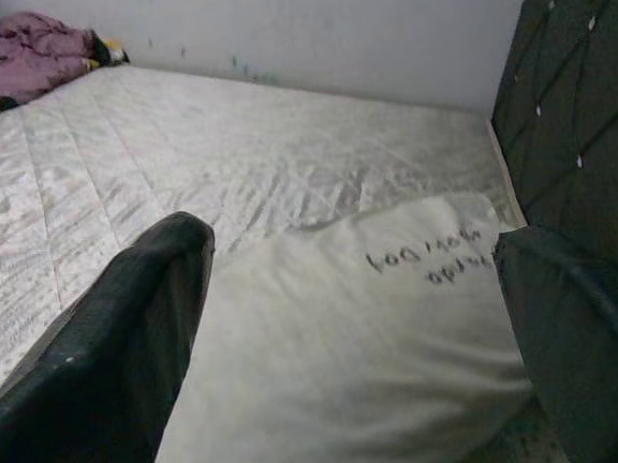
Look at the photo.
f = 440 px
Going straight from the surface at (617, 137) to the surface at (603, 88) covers 0.106 metres.
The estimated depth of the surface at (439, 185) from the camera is 0.938 metres.
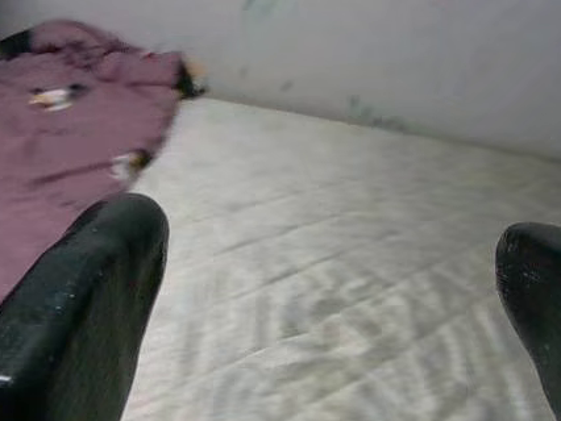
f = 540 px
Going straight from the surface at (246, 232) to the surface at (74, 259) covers 0.779 metres.
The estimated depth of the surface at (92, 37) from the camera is 1.315 metres.
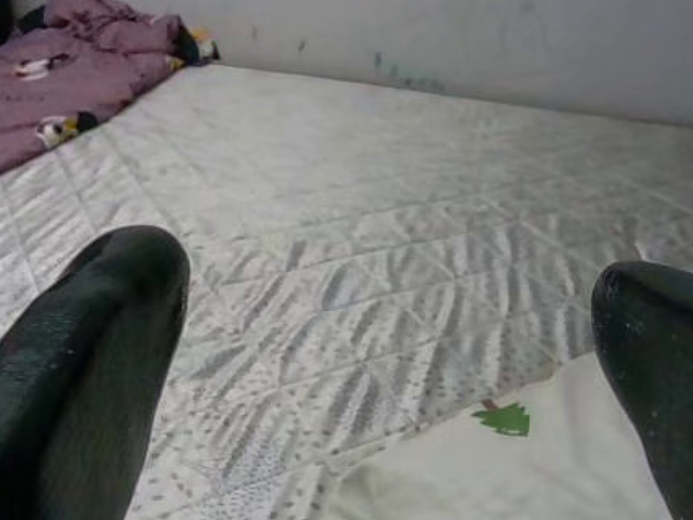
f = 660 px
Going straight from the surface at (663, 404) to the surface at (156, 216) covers 0.918 metres.
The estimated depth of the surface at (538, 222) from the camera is 0.982 metres.
